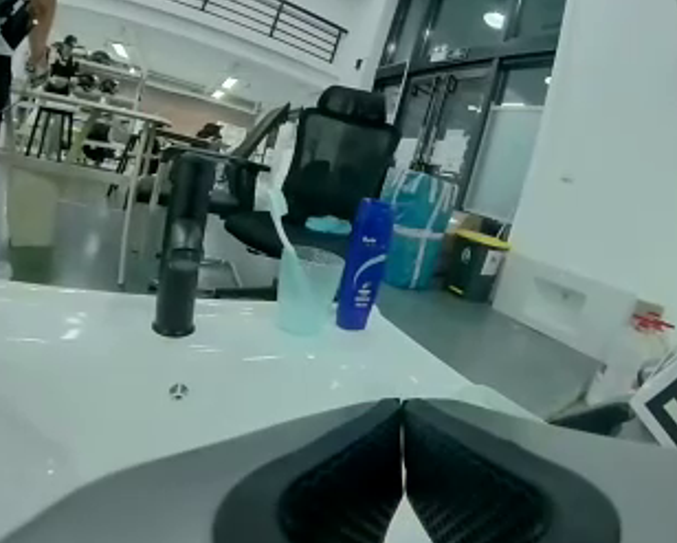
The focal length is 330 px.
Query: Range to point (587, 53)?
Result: 1.84 metres
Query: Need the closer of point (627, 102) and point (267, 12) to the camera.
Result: point (627, 102)
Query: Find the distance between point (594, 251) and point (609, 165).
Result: 0.64 metres
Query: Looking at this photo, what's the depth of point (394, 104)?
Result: 4.33 metres
